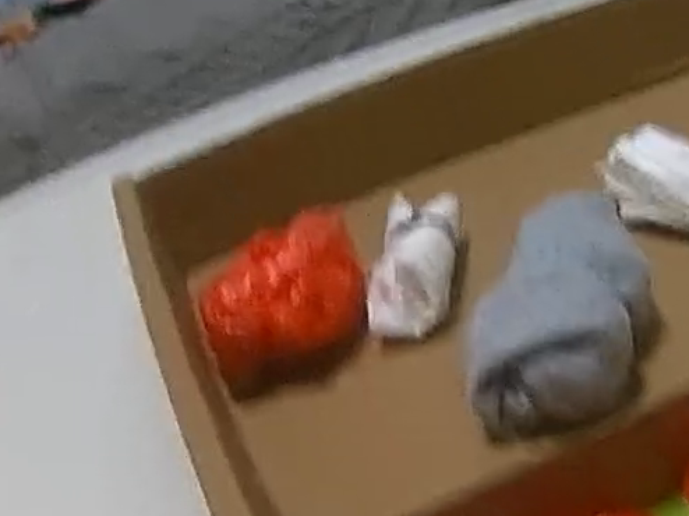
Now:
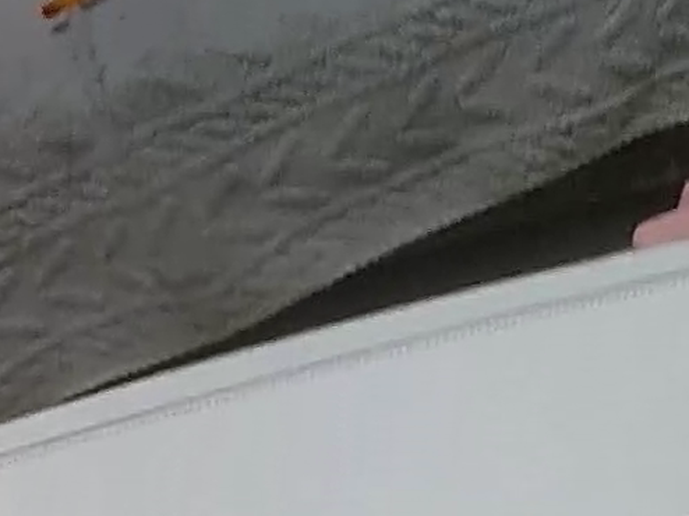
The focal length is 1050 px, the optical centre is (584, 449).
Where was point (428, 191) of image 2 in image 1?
hidden
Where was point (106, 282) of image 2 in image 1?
hidden
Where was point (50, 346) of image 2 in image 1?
hidden
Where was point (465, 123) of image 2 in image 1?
hidden
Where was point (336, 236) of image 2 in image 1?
hidden
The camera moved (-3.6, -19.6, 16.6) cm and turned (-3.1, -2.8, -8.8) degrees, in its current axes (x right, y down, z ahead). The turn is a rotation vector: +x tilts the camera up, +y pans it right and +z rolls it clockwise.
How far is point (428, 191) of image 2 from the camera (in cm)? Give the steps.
Match in image 1: hidden, so can't triangulate
Depth by eye ≈ 96.3 cm
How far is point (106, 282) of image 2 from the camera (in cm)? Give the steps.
Match in image 1: hidden, so can't triangulate
Depth by eye ≈ 90.2 cm
